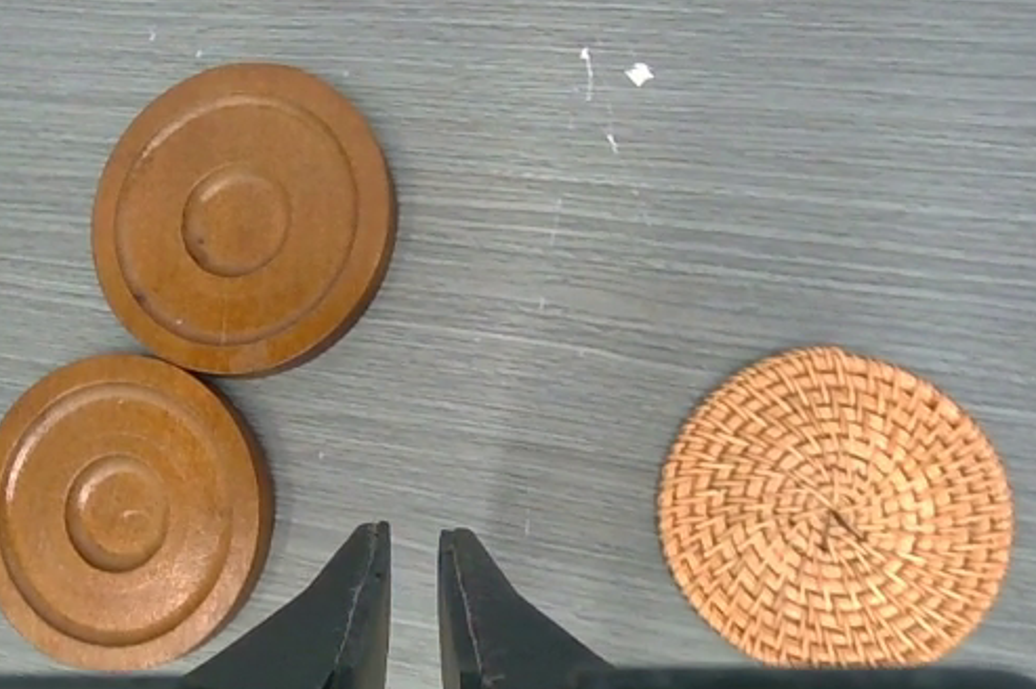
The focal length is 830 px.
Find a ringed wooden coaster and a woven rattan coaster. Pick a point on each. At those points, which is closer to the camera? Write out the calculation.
Ringed wooden coaster: at (125, 517), depth: about 28.6 cm
Woven rattan coaster: at (839, 509), depth: about 24.2 cm
Compare the depths: 24.2 < 28.6
Closer to the camera: woven rattan coaster
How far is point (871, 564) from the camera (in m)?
0.24
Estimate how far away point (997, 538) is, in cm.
23.4
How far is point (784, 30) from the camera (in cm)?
26.1
